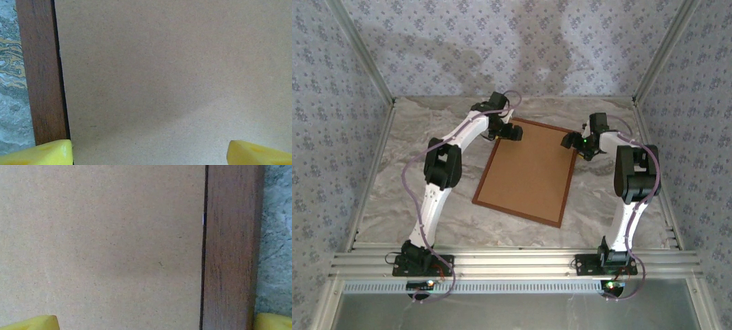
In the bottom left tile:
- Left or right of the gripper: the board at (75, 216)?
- I'm going with left.
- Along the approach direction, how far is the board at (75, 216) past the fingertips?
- About 49 millimetres.
